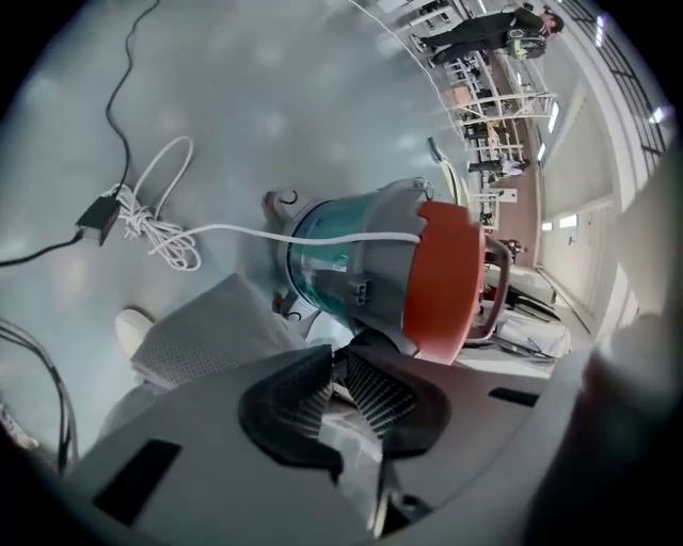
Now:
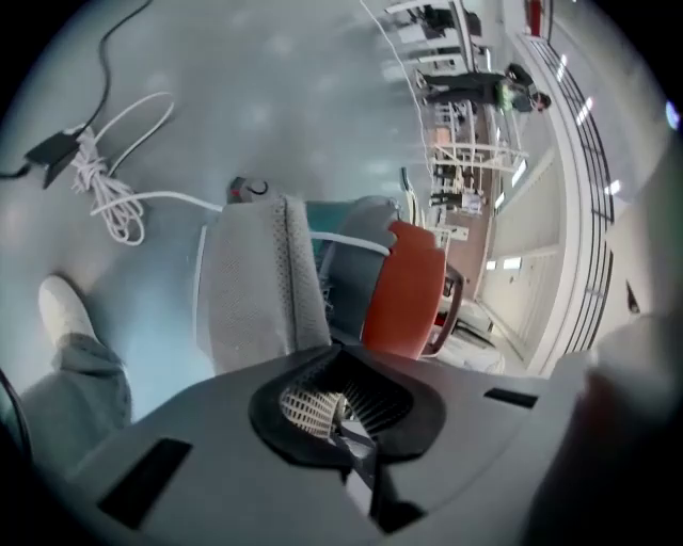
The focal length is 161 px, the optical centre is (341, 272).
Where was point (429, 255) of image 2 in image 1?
[462, 234]
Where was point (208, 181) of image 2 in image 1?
[243, 202]
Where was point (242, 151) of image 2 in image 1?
[266, 167]
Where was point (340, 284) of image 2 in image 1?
[376, 277]
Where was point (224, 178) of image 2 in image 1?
[257, 196]
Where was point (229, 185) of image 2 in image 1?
[263, 200]
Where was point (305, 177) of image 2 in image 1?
[331, 174]
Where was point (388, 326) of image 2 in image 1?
[428, 314]
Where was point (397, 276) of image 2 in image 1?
[430, 262]
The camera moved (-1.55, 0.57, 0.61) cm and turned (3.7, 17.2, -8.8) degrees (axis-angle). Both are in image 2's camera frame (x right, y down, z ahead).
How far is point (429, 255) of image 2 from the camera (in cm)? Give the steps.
Same point in image 1: (462, 234)
Lens distortion: too large to triangulate
Depth by eye ≈ 14.7 cm
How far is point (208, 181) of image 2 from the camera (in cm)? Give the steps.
Same point in image 1: (243, 202)
Lens distortion: too large to triangulate
Depth by eye ≈ 27.2 cm
